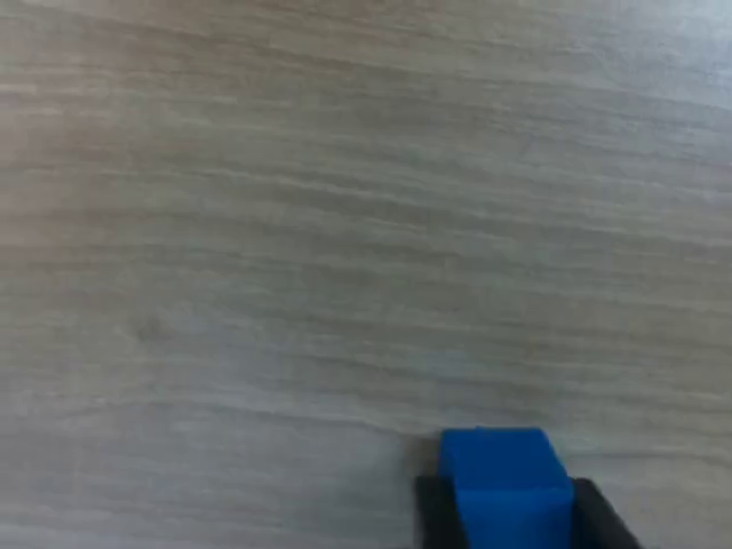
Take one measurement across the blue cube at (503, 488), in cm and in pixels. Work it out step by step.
Real size ~ 2.4 cm
Opposite edges: (454, 488), (573, 488)
Size in pixels = 573 - 454 = 119 px
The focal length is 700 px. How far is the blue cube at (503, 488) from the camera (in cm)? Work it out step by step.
Distance = focal length * real size / size in pixels = 700 * 2.4 / 119 = 14.1 cm
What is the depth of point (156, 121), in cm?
14.7
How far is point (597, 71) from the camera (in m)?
0.15
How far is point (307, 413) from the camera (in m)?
0.17
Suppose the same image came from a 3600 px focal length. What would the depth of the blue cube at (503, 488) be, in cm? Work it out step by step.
Distance = focal length * real size / size in pixels = 3600 * 2.4 / 119 = 72.6 cm
